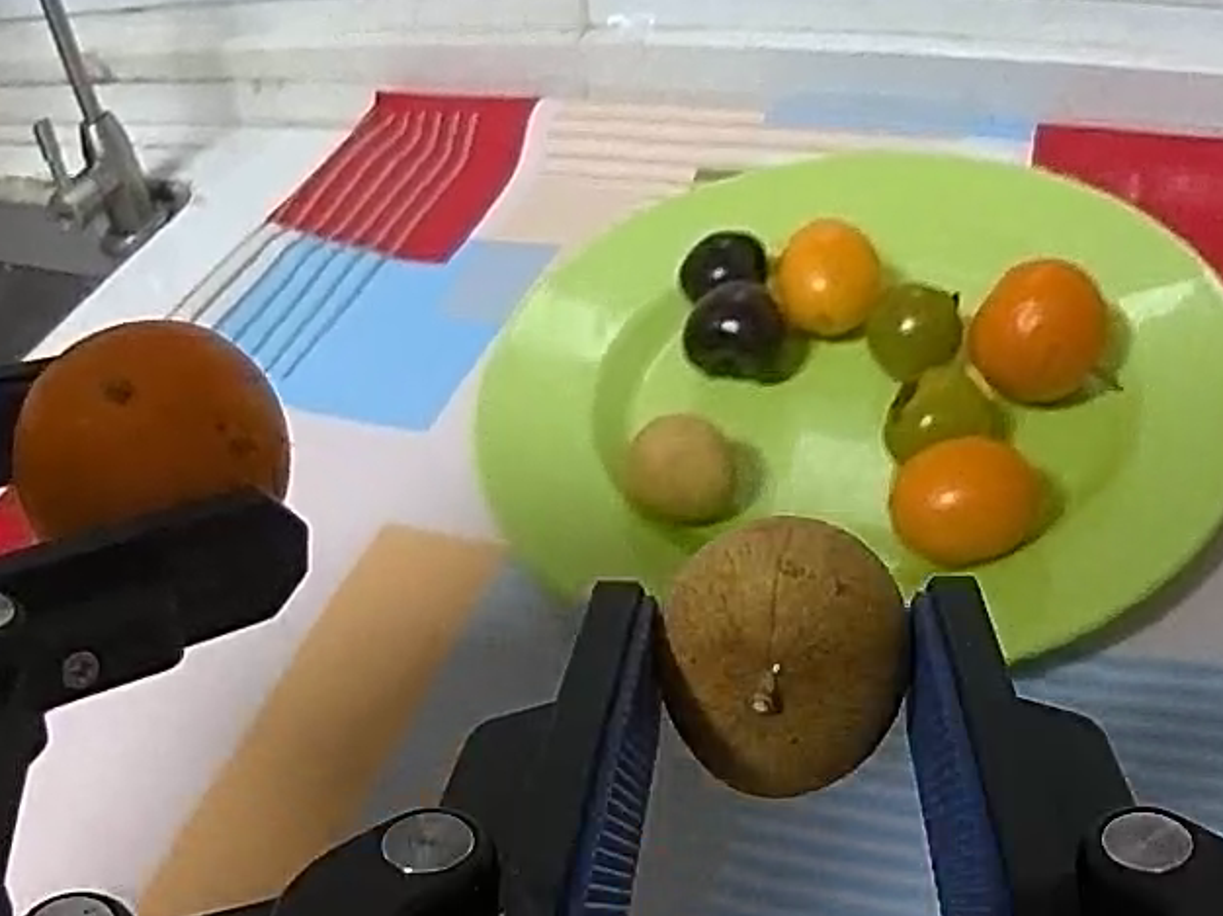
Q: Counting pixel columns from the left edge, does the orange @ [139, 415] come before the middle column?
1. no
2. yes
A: 2. yes
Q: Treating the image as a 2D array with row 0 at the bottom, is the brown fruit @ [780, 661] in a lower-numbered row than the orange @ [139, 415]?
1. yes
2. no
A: 1. yes
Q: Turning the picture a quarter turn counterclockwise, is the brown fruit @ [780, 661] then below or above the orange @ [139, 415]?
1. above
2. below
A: 1. above
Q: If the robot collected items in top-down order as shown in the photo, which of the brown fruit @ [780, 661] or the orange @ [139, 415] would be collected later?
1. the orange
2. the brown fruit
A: 2. the brown fruit
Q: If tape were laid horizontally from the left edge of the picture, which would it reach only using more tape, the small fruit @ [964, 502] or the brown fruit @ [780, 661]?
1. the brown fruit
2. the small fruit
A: 2. the small fruit
